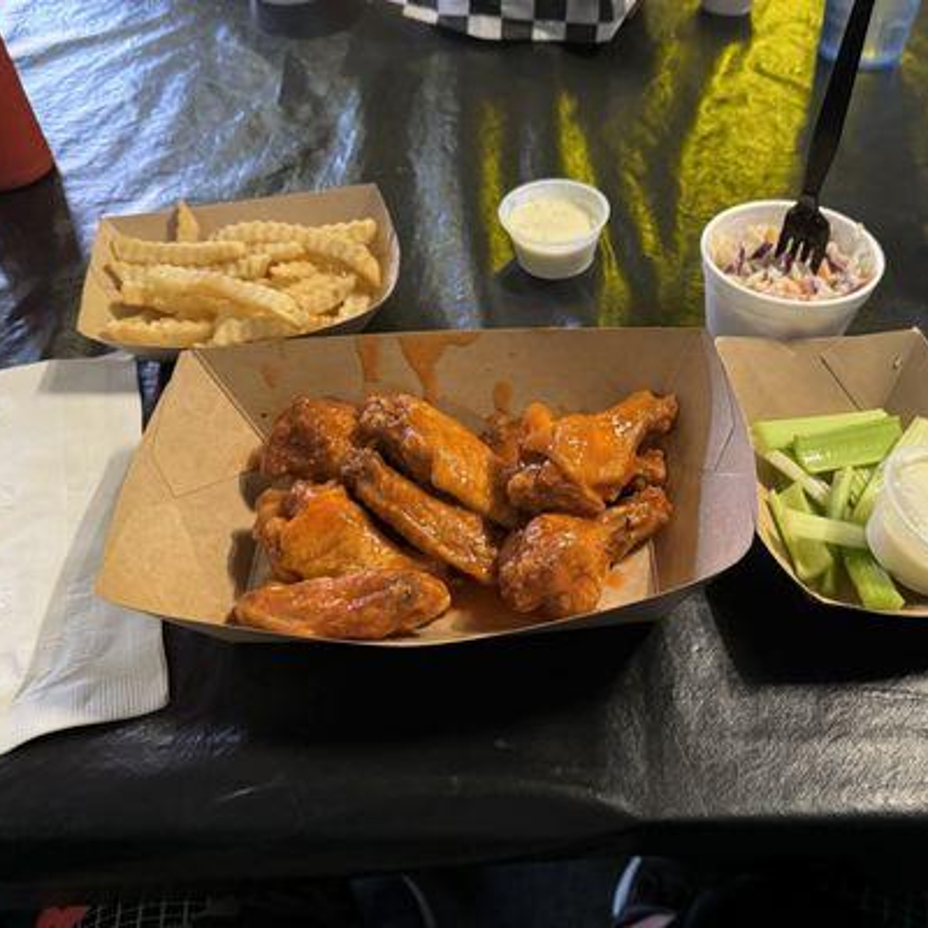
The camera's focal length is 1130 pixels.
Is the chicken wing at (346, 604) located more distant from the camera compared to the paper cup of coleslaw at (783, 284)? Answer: No.
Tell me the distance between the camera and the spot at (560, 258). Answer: 62.4 cm.
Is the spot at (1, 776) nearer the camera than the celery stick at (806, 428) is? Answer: Yes.
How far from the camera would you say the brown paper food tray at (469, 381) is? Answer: 51.9 cm.
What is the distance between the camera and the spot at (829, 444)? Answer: 49.2 cm.
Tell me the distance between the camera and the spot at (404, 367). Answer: 51.2 cm.
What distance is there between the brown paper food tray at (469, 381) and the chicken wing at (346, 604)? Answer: 13.8 cm.
